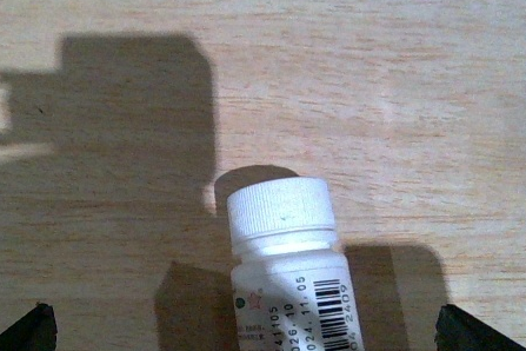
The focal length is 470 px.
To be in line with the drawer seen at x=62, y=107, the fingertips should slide 0.05 m left.
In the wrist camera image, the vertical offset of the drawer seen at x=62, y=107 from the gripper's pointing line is 0.03 m up.
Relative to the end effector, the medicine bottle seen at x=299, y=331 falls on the right.
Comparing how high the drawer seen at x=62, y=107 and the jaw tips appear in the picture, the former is higher.
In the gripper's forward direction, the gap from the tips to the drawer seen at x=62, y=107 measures 0.06 m.
